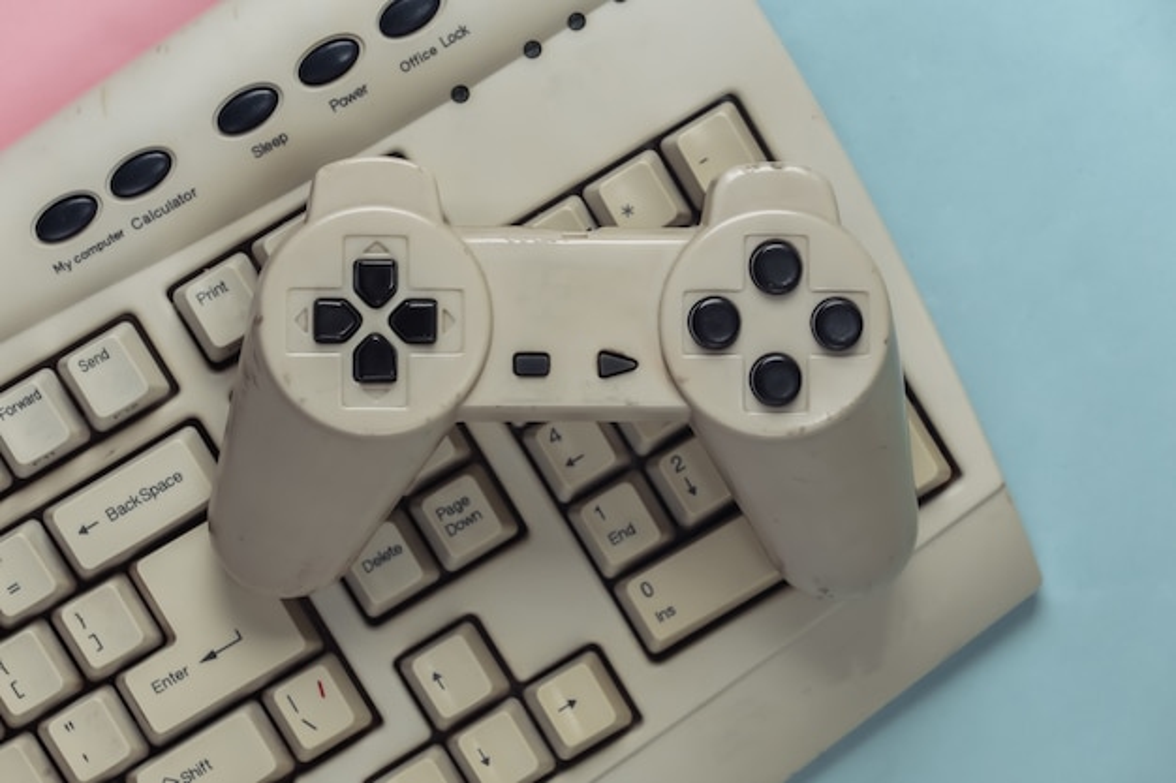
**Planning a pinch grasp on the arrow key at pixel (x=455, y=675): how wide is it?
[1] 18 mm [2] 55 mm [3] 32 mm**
[1]

